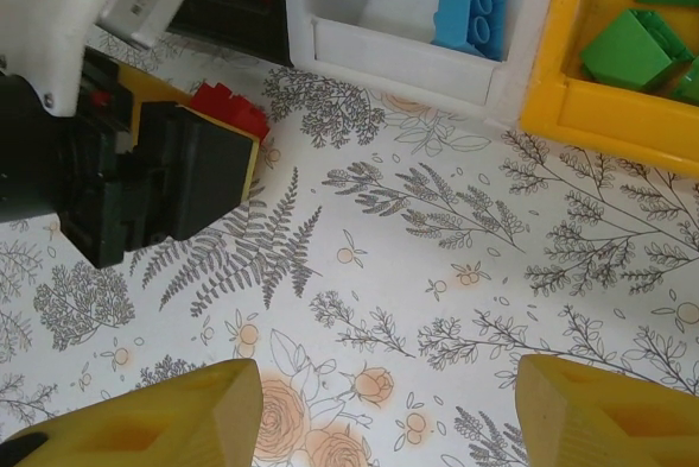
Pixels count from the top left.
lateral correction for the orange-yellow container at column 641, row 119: right
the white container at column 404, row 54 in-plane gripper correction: right: 1.0cm, up: 4.3cm
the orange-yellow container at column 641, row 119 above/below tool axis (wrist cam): up: 2.4cm
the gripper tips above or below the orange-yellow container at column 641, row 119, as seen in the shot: below
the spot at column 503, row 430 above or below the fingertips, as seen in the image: below
